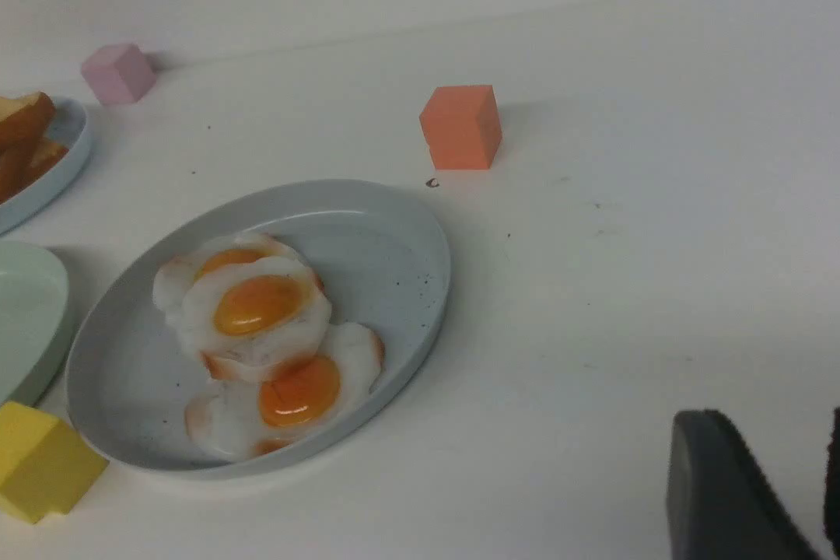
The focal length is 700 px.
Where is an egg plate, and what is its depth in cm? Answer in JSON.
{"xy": [386, 257], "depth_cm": 36.7}
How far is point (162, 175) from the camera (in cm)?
48.1
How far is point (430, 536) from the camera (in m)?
0.26
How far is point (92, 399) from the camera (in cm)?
32.5
